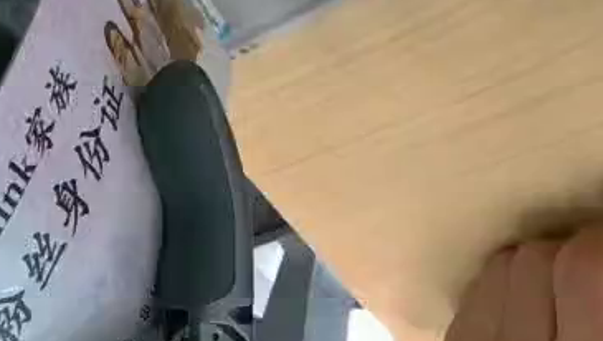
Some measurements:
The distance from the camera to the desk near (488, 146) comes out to 28.3 cm.
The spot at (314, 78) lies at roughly 25.0 cm from the camera.
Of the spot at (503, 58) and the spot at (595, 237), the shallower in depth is the spot at (503, 58).
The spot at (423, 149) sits 28.1 cm from the camera.
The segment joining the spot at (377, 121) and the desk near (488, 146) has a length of 4.6 cm.
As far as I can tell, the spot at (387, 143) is 27.6 cm from the camera.
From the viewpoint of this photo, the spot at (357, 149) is 27.8 cm away.
